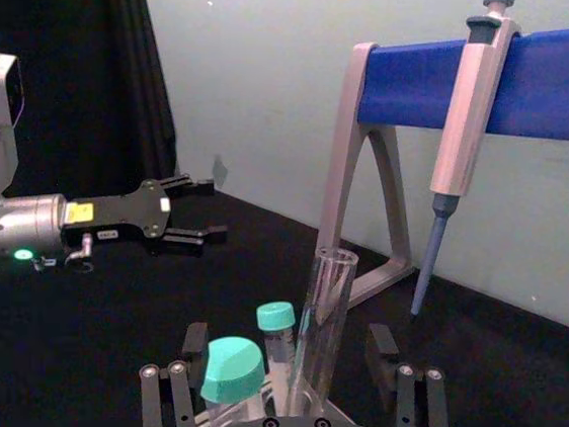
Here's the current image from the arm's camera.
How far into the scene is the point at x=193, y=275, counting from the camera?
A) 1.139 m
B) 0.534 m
B
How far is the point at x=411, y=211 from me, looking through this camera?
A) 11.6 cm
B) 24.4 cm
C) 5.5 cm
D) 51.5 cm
D
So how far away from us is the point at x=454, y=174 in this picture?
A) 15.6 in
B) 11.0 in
B
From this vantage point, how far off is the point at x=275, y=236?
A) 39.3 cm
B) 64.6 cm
B
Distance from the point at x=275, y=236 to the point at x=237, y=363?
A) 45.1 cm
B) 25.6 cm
A
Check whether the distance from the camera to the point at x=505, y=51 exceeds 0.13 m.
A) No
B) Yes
B
